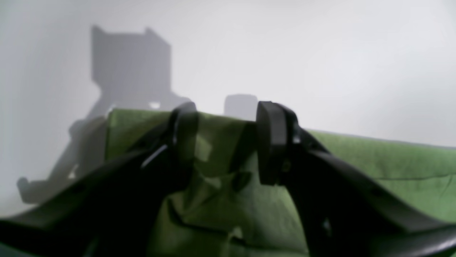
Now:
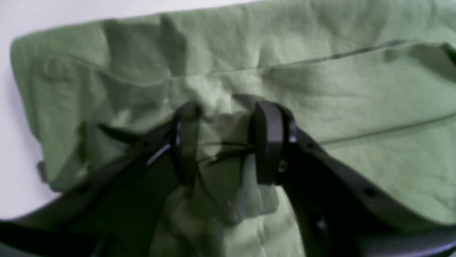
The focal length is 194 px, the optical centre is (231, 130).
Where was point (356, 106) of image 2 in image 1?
hidden
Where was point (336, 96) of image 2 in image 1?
hidden
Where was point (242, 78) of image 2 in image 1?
hidden
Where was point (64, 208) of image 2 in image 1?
on the gripper
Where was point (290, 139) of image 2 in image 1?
on the gripper
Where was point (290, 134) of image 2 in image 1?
on the gripper
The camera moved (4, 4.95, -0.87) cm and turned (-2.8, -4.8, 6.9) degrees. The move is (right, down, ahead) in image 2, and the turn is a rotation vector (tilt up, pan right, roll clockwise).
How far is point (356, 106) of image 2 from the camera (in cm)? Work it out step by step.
Match in image 1: hidden, so can't triangulate
Estimated depth ≈ 12.8 cm
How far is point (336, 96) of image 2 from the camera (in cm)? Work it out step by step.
Match in image 1: hidden, so can't triangulate
Estimated depth ≈ 12.7 cm
